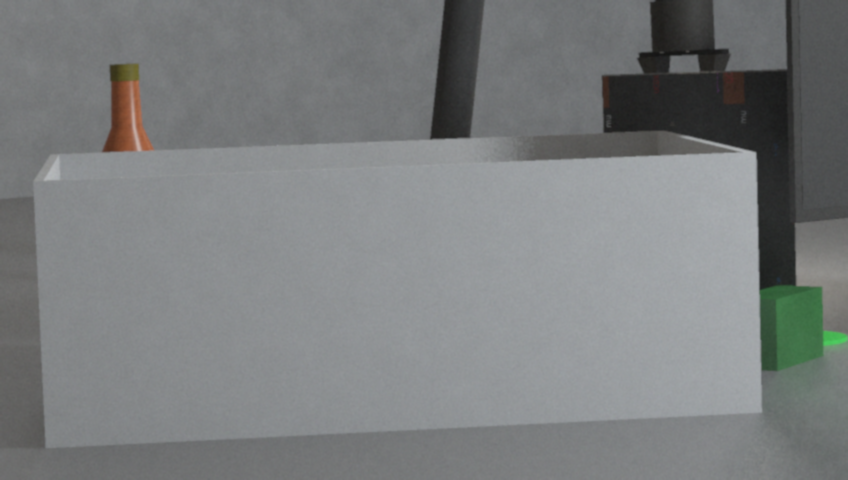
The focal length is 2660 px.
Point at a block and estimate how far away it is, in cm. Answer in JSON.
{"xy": [790, 326], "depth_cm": 250.9}
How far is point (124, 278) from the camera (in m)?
2.18
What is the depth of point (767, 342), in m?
2.49
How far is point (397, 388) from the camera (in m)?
2.21
